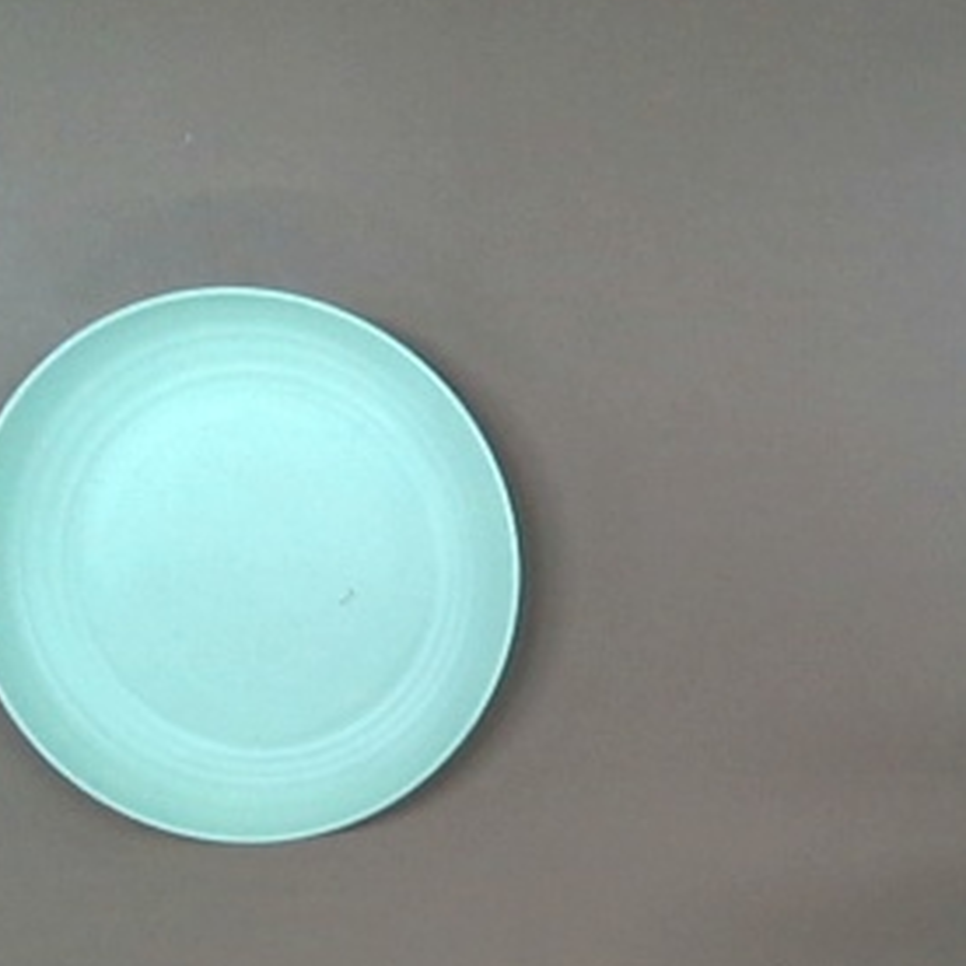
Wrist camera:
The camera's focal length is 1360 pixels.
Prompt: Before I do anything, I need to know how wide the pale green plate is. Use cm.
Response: The physical width of the pale green plate comes out to 22.7cm.

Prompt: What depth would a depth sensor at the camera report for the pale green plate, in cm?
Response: The scene depth at the pale green plate is 57.2cm.

